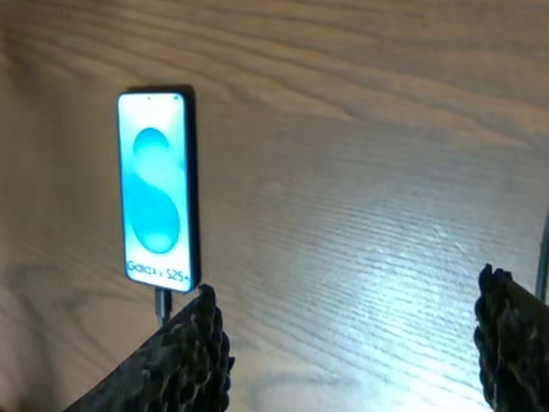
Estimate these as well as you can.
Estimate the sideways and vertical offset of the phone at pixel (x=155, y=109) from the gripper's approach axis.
Left 140 millimetres, down 51 millimetres
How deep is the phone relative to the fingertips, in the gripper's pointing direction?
272 millimetres
